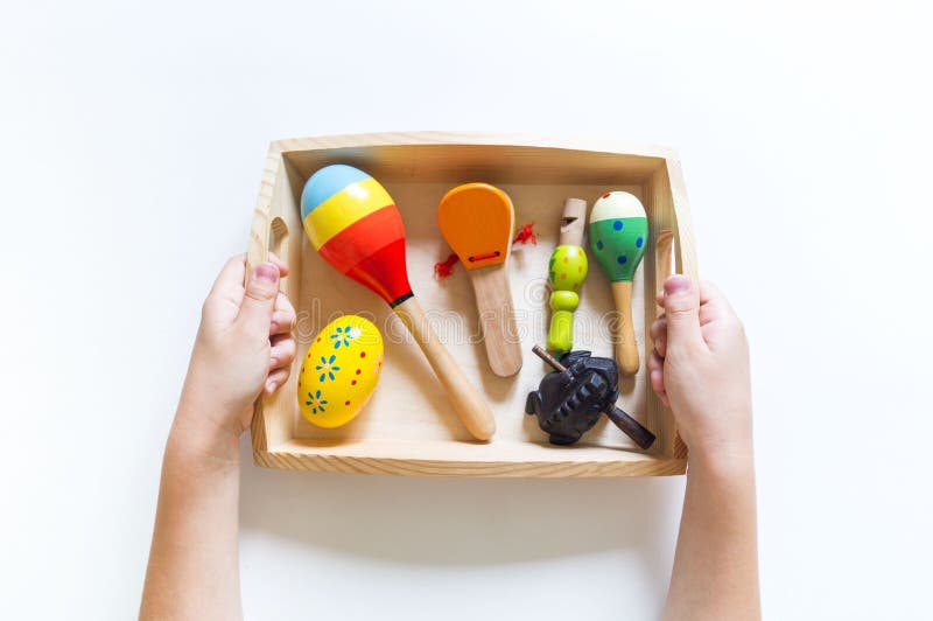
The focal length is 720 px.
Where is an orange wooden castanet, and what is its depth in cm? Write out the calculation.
Location: (486, 263)
Edge pixels: (468, 183), (510, 375)
Span in the image = sqrt((510 - 468)**2 + (375 - 183)**2) = 197 px
Physical span ~ 11.9 cm
Depth = focal length * physical span / span in the image = 720 * 11.9 / 197 = 43.5 cm
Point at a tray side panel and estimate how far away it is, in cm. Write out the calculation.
Location: (287, 246)
Edge pixels: (273, 146), (273, 447)
Span in the image = 447 - 146 = 301 px
Physical span ~ 17.8 cm
Depth = focal length * physical span / span in the image = 720 * 17.8 / 301 = 42.6 cm
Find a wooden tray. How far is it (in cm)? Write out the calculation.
Location: (449, 304)
Edge pixels: (257, 405), (694, 255)
Span in the image = sqrt((694 - 257)**2 + (405 - 255)**2) = 462 px
Physical span ~ 28.5 cm
Depth = focal length * physical span / span in the image = 720 * 28.5 / 462 = 44.4 cm
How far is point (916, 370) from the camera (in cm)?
47.9
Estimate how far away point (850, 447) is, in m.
0.47
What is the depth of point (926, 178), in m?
0.49
